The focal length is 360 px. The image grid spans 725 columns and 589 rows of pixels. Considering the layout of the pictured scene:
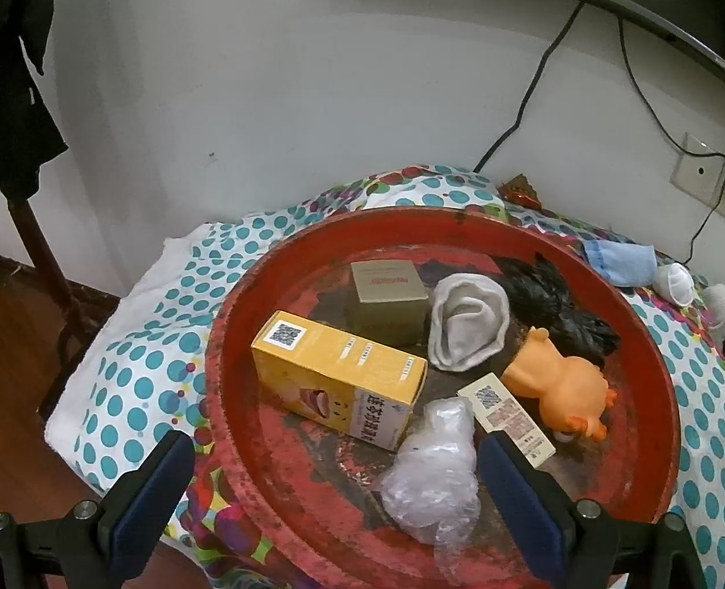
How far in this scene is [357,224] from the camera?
1.033 ft

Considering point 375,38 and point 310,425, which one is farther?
point 375,38

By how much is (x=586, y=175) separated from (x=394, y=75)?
0.29 m

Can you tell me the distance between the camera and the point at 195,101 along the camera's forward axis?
507 mm

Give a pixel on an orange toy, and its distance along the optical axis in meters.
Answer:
(563, 389), 0.178 meters

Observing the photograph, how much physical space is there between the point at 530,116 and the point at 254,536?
0.52 meters

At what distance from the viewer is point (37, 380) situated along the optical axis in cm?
82.9

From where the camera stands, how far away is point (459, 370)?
22.4 cm

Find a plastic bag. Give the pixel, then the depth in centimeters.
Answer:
[433, 478], 13.5 centimeters

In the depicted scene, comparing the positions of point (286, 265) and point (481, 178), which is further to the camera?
point (481, 178)

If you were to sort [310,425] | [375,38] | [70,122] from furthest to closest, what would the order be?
1. [70,122]
2. [375,38]
3. [310,425]

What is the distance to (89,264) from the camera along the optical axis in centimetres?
94.4

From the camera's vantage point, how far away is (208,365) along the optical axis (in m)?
0.18

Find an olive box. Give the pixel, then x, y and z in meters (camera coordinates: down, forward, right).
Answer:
(387, 302), at (0.005, 0.217, 0.015)

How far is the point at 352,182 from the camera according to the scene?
0.54 meters

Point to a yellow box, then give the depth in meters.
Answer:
(338, 383), 0.163 meters

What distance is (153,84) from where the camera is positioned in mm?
494

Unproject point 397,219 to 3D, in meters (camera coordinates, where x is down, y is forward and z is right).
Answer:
(-0.071, 0.328, 0.033)

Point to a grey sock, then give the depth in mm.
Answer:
[468,323], 212 mm

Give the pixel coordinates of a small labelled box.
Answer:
(508, 427)

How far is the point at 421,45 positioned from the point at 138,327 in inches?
21.42

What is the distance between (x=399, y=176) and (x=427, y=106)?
4.67 inches

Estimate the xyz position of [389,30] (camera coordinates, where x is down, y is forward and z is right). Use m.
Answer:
(-0.350, 0.374, 0.043)
